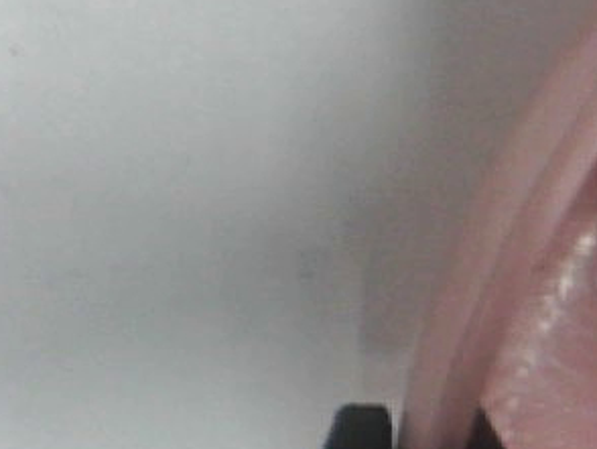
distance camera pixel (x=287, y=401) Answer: Around 13.1 cm.
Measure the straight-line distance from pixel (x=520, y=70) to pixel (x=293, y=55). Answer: Around 2.8 cm.
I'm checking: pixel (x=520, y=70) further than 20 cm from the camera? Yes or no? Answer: No.
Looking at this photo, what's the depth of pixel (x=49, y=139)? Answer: Around 11.9 cm.
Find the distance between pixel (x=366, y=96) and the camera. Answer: Around 12.0 cm.
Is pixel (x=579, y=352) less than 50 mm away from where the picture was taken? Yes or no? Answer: No.
